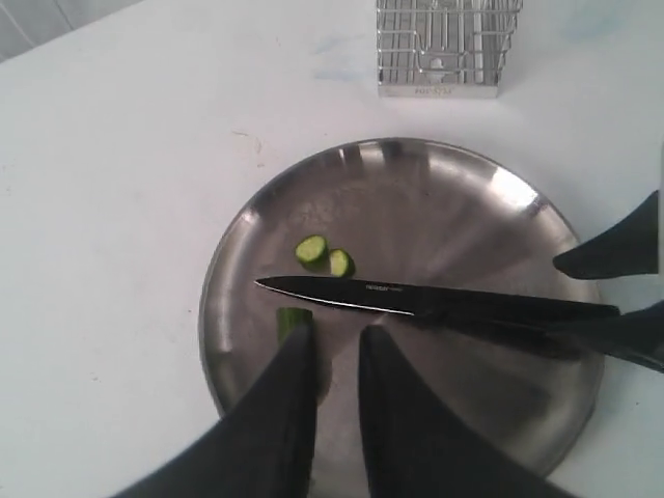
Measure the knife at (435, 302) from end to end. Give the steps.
Actual span ≈ 20.8 cm
Edge pixels: (263, 286), (591, 318)
Span in the image = √((591 − 263)² + (318 − 286)²) = 330 px
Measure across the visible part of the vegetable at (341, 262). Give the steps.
Actual span ≈ 2.0 cm
Edge pixels: (341, 249), (341, 276)
Span in the image = 276 − 249 = 27 px
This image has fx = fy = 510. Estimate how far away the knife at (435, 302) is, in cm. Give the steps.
Depth = focal length × actual span / span in the image = 510 × 20.8 / 330 = 32.1 cm
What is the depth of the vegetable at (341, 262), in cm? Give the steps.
Depth = focal length × actual span / span in the image = 510 × 2.0 / 27 = 37.8 cm
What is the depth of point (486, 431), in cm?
30.5
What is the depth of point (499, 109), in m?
0.425
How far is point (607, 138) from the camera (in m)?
0.403
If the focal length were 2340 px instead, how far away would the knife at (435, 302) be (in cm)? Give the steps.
Depth = focal length × actual span / span in the image = 2340 × 20.8 / 330 = 147.5 cm
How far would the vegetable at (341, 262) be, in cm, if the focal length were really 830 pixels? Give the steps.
Depth = focal length × actual span / span in the image = 830 × 2.0 / 27 = 61.5 cm
